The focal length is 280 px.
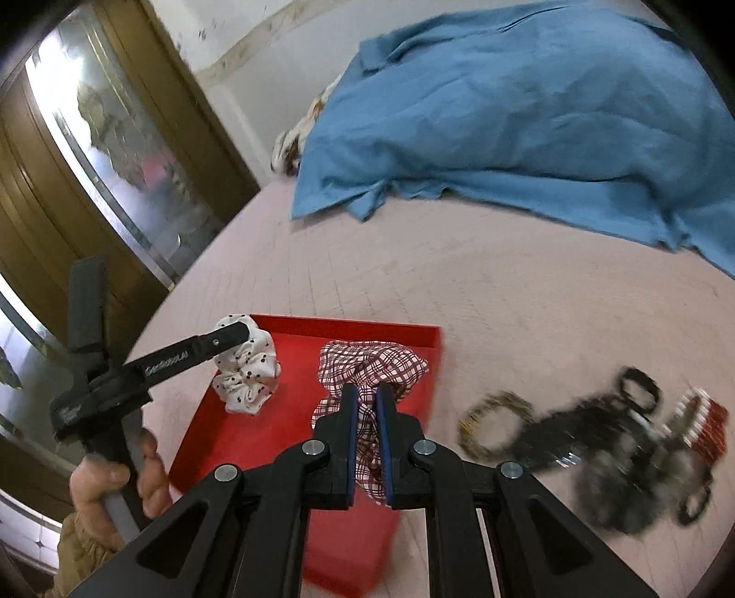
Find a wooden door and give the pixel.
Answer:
[92,161]

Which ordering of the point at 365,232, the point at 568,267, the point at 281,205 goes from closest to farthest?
the point at 568,267
the point at 365,232
the point at 281,205

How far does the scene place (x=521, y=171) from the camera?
1.134 feet

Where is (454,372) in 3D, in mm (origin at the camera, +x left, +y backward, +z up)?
(-84, -245, -50)

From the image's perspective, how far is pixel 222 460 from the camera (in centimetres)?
25.3

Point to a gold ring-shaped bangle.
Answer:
(494,425)

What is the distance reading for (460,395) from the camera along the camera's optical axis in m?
0.23

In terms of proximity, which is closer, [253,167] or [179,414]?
[179,414]

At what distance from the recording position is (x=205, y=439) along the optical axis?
0.27 metres

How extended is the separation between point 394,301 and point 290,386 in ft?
0.49

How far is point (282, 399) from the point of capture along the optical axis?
0.921 ft

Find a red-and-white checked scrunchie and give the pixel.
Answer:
(372, 365)

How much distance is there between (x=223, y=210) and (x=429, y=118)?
0.94 m

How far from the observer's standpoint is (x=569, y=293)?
0.24 m

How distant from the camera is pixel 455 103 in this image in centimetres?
33.3

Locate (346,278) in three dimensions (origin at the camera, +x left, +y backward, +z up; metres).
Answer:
(0.022, -0.375, 0.052)

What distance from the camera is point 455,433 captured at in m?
0.21

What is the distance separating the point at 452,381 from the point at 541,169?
348 millimetres

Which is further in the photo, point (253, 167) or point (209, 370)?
point (253, 167)

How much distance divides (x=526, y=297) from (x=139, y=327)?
1124 millimetres
